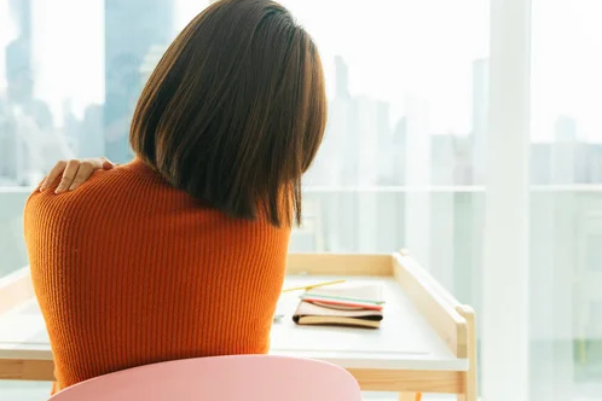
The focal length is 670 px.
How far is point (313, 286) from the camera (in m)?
1.515
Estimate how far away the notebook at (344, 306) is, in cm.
125.6
